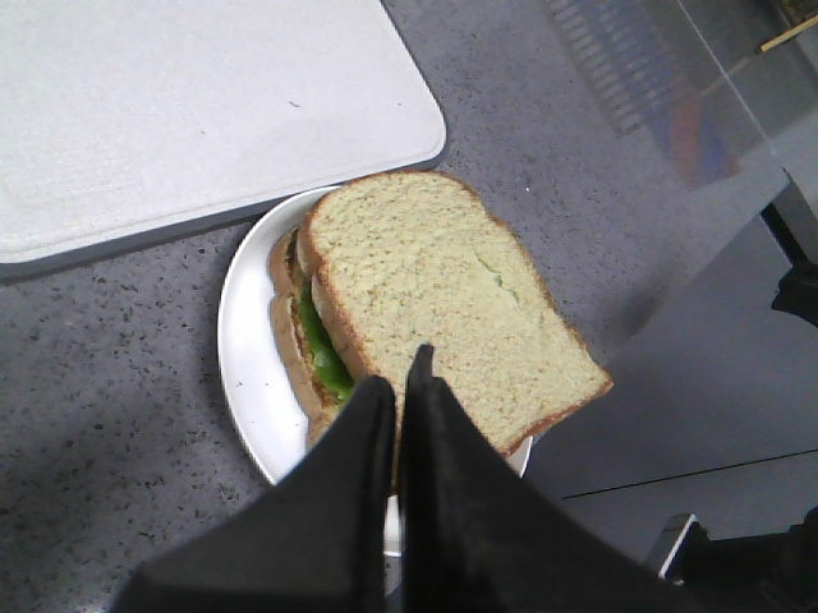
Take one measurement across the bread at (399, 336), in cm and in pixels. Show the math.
True size ≈ 13.3 cm
Edges: (300, 401), (527, 253)
Size in the image = √((527 − 300)² + (401 − 253)²) = 271 px
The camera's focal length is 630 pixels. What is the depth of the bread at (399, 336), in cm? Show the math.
Distance = focal length × true size ÷ size in the image = 630 × 13.3 ÷ 271 = 30.9 cm
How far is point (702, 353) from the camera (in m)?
1.075
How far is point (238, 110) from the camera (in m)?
0.327
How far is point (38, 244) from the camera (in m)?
0.240
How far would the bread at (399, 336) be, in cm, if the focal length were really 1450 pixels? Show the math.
Distance = focal length × true size ÷ size in the image = 1450 × 13.3 ÷ 271 = 71.2 cm
